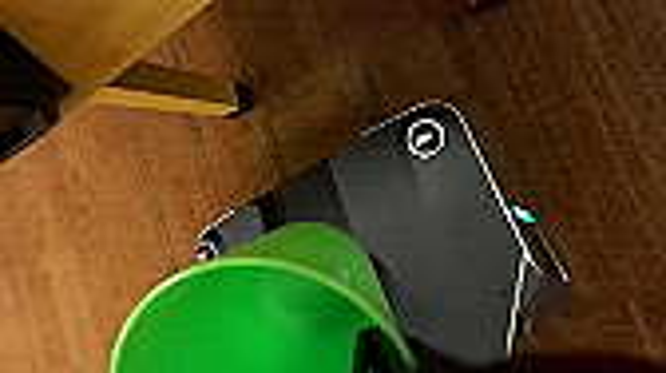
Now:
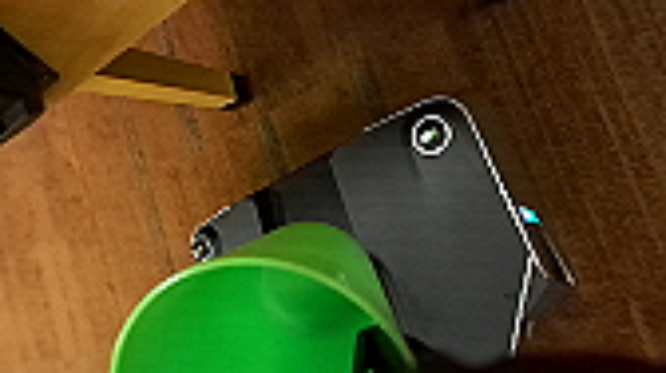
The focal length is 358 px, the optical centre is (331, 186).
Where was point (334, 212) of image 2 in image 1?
[335, 214]
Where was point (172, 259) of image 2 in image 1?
[177, 264]
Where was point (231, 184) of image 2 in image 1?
[235, 190]
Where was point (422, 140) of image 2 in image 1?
[417, 144]
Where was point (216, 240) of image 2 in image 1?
[219, 243]
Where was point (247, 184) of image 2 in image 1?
[251, 189]
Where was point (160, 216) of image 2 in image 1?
[165, 223]
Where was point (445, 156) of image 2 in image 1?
[441, 157]
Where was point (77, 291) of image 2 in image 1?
[84, 299]
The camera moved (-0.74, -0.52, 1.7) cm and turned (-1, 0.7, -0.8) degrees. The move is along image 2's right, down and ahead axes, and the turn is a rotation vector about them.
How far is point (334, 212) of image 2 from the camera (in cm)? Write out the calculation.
Match in image 1: (335, 214)
Lens distortion: small
Corrected for the turn = (335, 214) rotated by (1, -0.7, 0.8) degrees = (330, 208)
Shift in x = 330 - 334 = -4 px, too small to triangulate
Depth by eye ≈ 62.3 cm
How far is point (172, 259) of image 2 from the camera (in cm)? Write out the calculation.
Match in image 1: (177, 264)
Lens distortion: small
Corrected for the turn = (177, 264) rotated by (1, -0.7, 0.8) degrees = (171, 256)
Shift in y = 256 - 259 = -3 px, too small to triangulate
Depth by eye ≈ 127.4 cm
